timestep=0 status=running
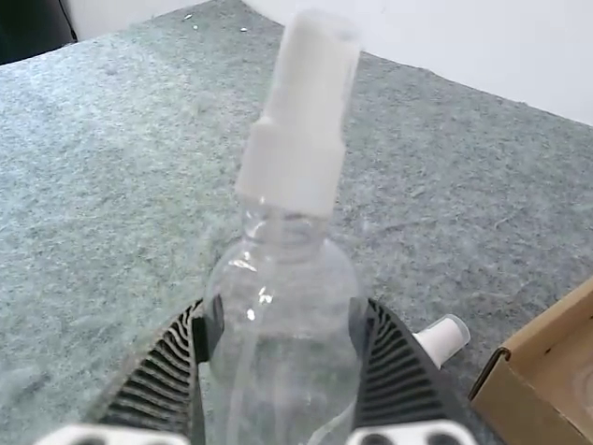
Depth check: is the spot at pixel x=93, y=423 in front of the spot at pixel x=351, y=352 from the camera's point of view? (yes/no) yes
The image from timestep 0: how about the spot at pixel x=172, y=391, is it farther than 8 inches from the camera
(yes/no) no
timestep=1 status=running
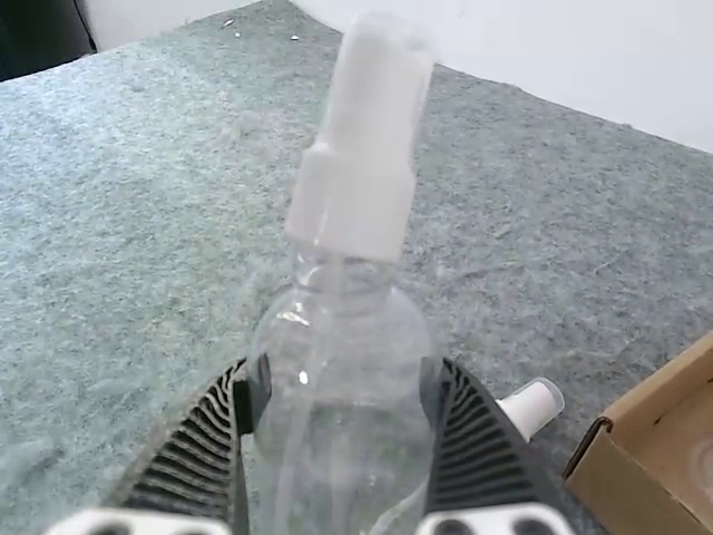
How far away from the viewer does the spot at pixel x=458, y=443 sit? 3.9 inches
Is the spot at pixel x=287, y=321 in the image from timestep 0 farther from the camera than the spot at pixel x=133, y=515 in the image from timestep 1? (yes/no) yes
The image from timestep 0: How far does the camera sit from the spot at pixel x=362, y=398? 3.6 inches
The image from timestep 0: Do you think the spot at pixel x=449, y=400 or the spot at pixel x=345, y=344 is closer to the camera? the spot at pixel x=449, y=400
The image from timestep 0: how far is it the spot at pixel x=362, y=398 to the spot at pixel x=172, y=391 1.6 inches
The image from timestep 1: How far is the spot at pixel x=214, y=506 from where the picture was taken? 3.3 inches
